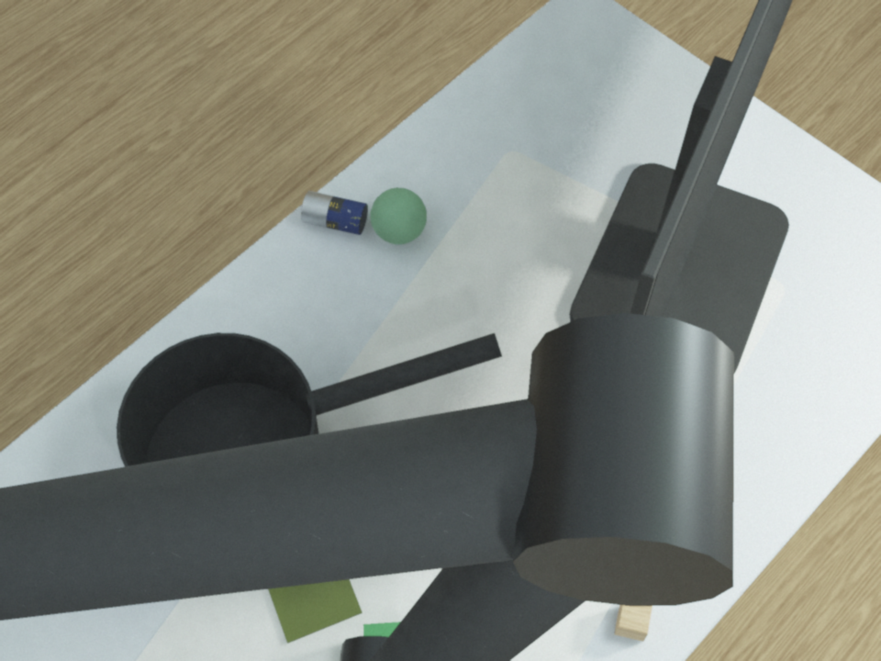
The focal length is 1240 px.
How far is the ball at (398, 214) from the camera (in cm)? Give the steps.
Actual size ≈ 5.5 cm
Endpoints: (398, 187), (398, 243)
Apparent size = 243 - 187 = 56 px
Depth = focal length · actual size / apparent size = 1240 · 5.5 / 56 = 121.8 cm
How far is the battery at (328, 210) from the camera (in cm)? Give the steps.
Actual size ≈ 6.6 cm
Endpoints: (302, 205), (365, 219)
Apparent size = √((365 - 302)² + (219 - 205)²) = 65 px
Depth = focal length · actual size / apparent size = 1240 · 6.6 / 65 = 125.9 cm
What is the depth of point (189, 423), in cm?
115.4
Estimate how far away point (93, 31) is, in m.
2.202
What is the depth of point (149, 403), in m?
1.116
